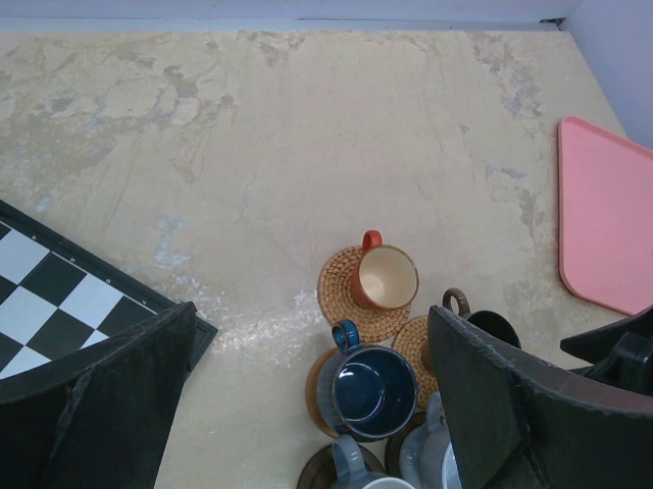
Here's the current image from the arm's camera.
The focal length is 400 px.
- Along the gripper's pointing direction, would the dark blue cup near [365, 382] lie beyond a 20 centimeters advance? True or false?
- False
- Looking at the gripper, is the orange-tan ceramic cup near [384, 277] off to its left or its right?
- Right
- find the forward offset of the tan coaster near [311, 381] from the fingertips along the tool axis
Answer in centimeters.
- 7.8 centimeters
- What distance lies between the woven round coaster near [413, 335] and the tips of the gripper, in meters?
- 0.306 meters
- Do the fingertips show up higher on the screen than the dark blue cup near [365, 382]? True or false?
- True
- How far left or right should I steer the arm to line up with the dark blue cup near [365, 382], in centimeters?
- Right by 4.1 centimeters
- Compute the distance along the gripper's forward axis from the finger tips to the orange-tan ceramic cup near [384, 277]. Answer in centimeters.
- 15.2 centimeters
